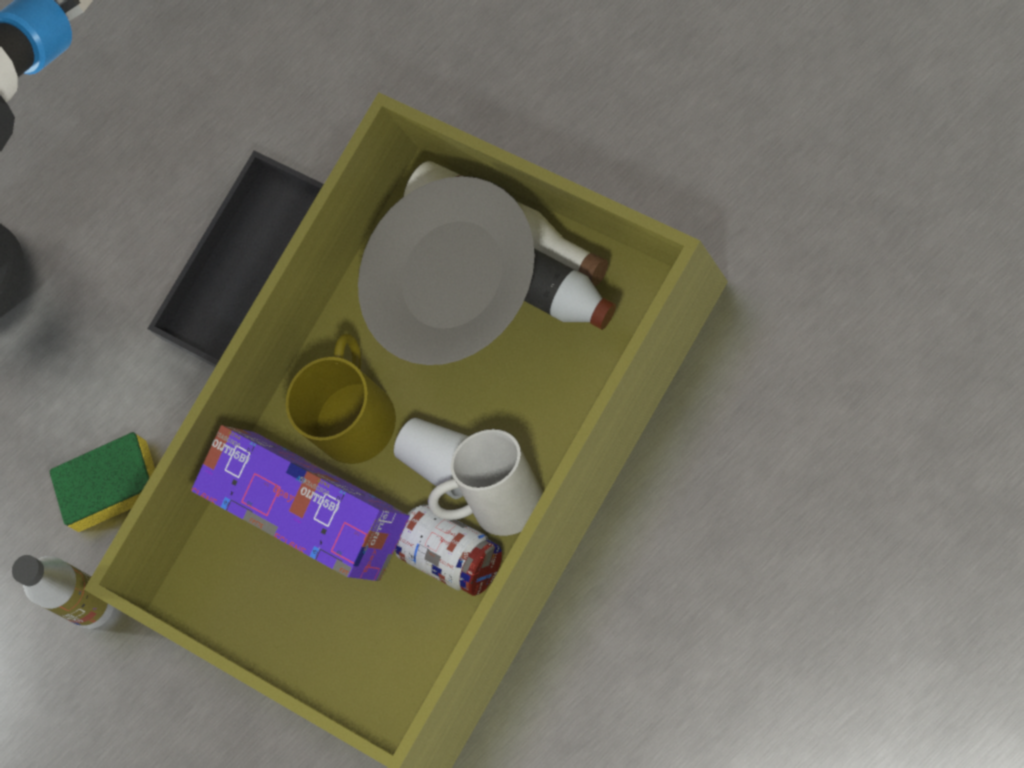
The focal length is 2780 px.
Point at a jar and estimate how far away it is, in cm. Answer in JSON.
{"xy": [449, 551], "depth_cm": 279.1}
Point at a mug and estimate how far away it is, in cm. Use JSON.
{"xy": [341, 407], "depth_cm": 294.3}
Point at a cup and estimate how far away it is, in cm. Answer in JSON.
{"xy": [429, 451], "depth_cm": 283.4}
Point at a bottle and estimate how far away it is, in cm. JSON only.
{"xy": [566, 293], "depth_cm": 281.9}
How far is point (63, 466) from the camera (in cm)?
299.3
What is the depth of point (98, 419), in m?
3.036
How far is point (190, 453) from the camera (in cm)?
288.2
